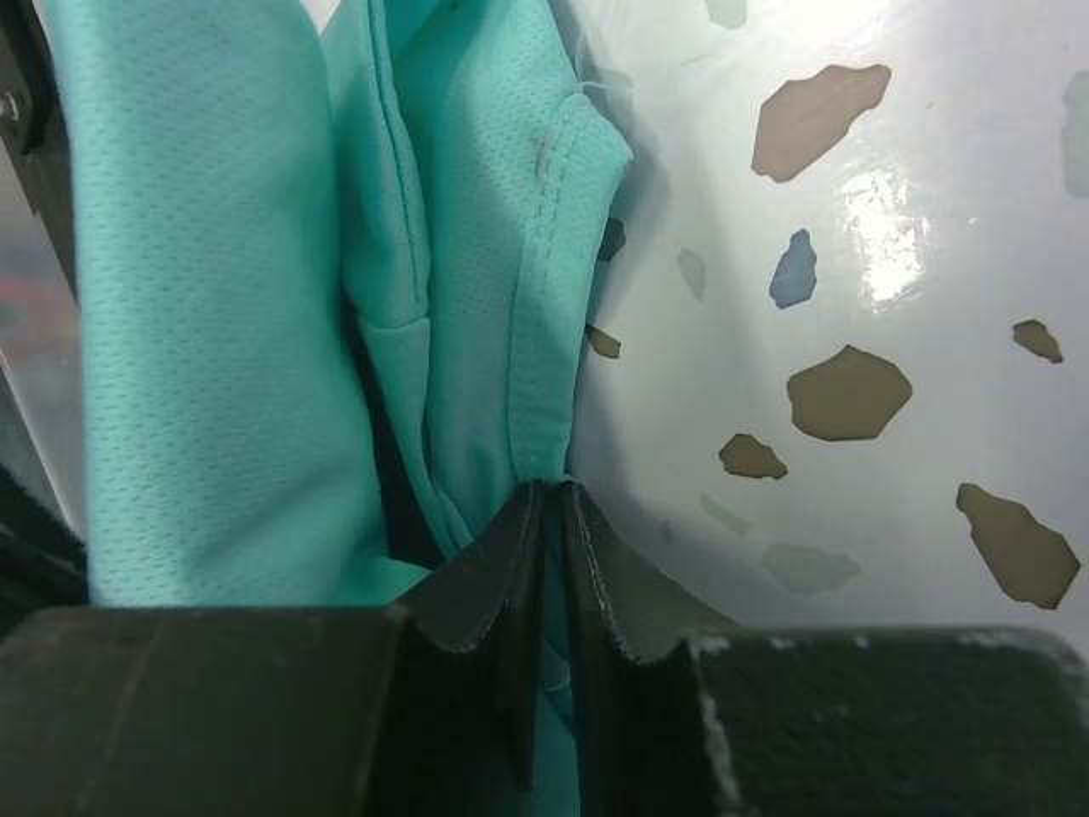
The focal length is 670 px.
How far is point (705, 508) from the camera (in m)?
0.13
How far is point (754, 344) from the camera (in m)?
0.11
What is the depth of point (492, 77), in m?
0.12
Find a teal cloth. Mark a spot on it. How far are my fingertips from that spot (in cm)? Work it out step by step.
Where the fingertips would meet: at (551, 499), depth ≈ 14.9 cm
Teal cloth: at (414, 157), depth ≈ 12.5 cm
Forward = object depth − fingertip depth = 12.5 − 14.9 = -2.4 cm
Right of the fingertips ≈ -2.6 cm
Down from the fingertips ≈ -6.7 cm
Total distance = √(forward² + right² + down²) = √((-2.4)² + (-2.6)² + (-6.7)²) = 7.6 cm
